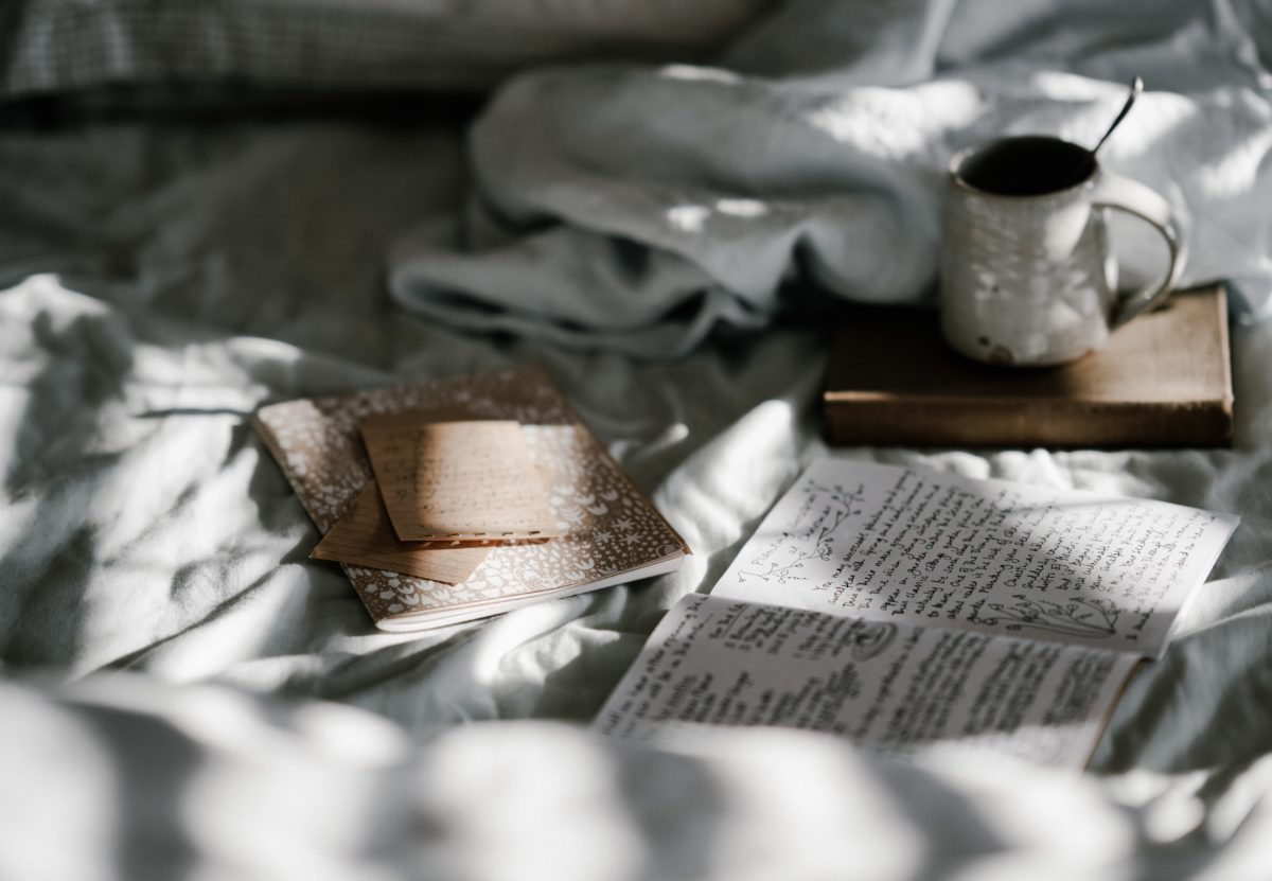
How long is the notebook page seen at <978, 553> physically? Round it.
Answer:
Approximately 19 cm
how long is the thing, the open book page seen at <865, 683>
Round it.
Answer:
Approximately 19 cm
What is the true length of the book under mug seen at <1032, 405>, not its size in pixels? Round it.
Answer:
Approximately 19 cm
real length of the floral patterned notebook seen at <508, 569>? Round it.
Answer:
Approximately 20 cm
